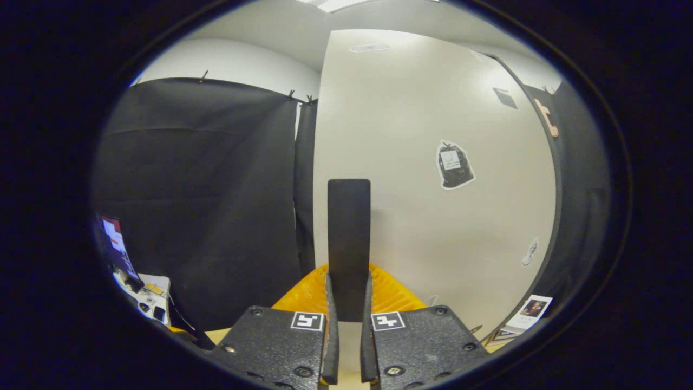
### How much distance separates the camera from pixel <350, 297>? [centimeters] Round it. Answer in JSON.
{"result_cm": 12}

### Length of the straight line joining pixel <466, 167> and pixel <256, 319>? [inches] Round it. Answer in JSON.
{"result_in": 8}

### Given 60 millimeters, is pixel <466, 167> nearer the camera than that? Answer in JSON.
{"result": false}

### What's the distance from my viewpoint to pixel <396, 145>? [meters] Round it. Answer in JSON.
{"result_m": 0.15}

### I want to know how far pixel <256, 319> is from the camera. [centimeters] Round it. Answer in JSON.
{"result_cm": 5}

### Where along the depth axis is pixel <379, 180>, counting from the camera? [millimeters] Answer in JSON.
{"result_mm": 155}

